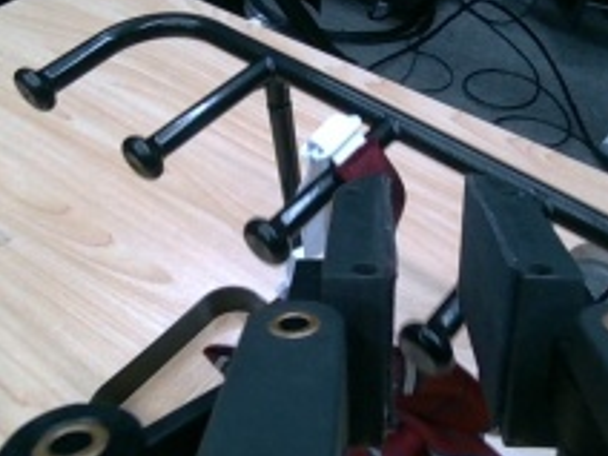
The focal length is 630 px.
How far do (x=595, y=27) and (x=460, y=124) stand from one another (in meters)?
1.47

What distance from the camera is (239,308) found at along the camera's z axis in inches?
13.35

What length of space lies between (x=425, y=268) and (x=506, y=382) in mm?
289

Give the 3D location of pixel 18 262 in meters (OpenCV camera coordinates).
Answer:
(-0.165, 0.020, 0.386)

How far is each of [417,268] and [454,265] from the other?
22 millimetres

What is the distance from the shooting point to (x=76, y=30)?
0.55 m

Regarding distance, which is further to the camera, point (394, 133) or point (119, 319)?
point (119, 319)

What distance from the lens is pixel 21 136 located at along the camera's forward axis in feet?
1.51

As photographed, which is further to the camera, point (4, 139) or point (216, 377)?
point (4, 139)

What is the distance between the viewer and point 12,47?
1.756 ft

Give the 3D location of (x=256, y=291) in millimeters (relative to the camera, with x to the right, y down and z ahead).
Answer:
(-26, 36, 363)

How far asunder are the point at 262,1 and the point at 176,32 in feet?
4.72

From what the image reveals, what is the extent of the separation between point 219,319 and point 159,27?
176 mm

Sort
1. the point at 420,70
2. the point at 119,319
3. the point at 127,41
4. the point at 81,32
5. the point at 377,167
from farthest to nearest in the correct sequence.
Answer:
the point at 420,70 → the point at 81,32 → the point at 119,319 → the point at 127,41 → the point at 377,167

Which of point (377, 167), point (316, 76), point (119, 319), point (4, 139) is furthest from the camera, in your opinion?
point (4, 139)

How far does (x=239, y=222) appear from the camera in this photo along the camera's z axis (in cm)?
39.7

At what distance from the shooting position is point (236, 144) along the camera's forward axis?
0.45 metres

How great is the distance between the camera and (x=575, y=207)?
14.0cm

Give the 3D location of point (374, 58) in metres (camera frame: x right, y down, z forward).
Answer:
(0.183, -0.435, 1.578)

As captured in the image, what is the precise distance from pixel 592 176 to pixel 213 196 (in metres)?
0.26

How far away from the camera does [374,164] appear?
15.5 centimetres

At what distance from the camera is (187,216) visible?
40.3 centimetres

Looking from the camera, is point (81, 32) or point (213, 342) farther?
point (81, 32)
